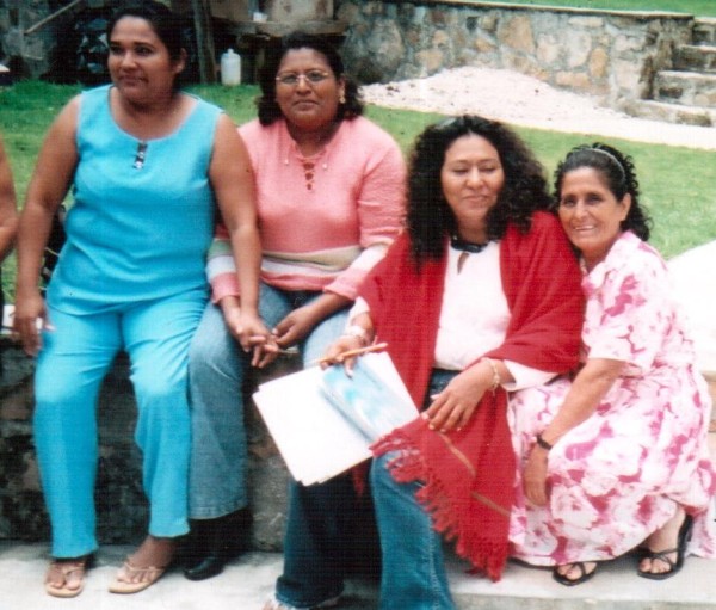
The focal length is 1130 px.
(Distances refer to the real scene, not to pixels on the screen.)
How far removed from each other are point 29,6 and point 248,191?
9408mm

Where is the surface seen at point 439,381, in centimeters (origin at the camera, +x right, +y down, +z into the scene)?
(21, 20, 294)

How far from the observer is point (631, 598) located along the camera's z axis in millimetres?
2859

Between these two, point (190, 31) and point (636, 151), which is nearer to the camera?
point (636, 151)

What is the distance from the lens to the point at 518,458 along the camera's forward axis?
2881 millimetres

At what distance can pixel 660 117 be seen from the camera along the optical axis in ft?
32.3

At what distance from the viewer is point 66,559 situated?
123 inches

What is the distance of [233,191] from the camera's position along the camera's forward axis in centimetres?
314

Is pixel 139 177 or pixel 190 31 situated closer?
pixel 139 177

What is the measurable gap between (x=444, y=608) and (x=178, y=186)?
1.33 meters

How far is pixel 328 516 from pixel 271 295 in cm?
71

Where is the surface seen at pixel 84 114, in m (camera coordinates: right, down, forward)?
(-0.76, -0.53, 3.15)

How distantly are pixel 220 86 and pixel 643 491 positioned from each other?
896cm

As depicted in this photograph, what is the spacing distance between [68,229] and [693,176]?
4.93 meters

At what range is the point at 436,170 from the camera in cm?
299

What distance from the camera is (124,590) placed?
3.05 m

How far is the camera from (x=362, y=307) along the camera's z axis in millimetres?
3043

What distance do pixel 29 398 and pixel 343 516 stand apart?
102 centimetres

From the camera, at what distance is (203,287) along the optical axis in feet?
10.6

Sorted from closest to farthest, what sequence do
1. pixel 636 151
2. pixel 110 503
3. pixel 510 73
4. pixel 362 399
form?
pixel 362 399
pixel 110 503
pixel 636 151
pixel 510 73

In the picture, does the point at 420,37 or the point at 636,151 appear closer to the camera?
the point at 636,151

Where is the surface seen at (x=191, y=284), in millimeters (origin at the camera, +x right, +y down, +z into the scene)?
(-475, -58, 3215)

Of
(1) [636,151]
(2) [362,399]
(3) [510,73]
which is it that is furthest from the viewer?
(3) [510,73]
